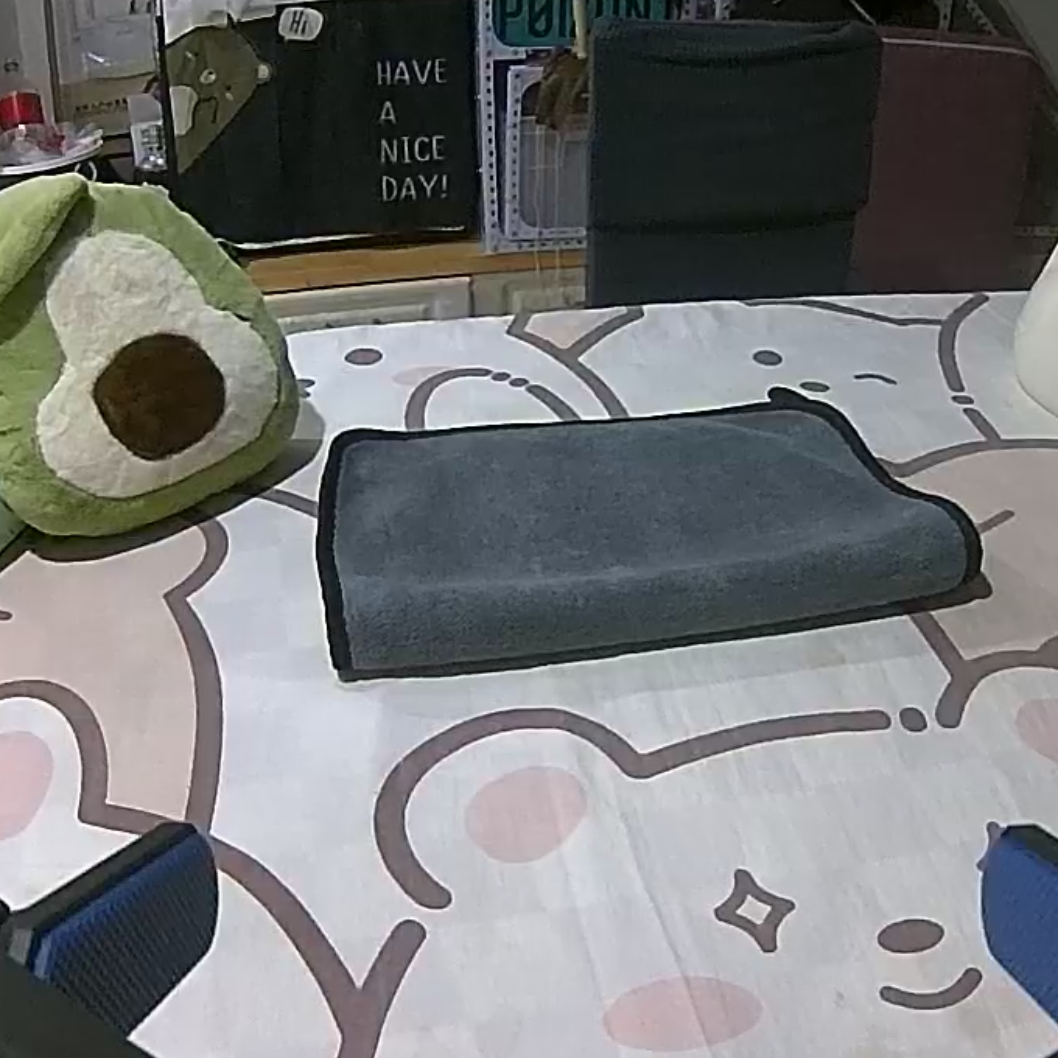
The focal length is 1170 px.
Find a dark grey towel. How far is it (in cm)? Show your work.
Location: (635, 536)
Edges: (316, 562), (948, 499)
Size in pixels = √((948 - 316)² + (562 - 499)²) = 635 px
True size ≈ 29.9 cm
Distance = focal length × true size / size in pixels = 1170 × 29.9 / 635 = 55.1 cm
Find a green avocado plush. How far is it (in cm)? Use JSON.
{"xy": [106, 364], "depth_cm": 52.2}
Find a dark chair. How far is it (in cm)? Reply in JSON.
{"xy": [728, 162], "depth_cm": 135.8}
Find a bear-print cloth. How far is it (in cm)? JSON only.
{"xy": [448, 831], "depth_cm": 41.2}
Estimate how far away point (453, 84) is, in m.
2.093
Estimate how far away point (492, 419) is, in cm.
66.2
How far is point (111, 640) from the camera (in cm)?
49.3
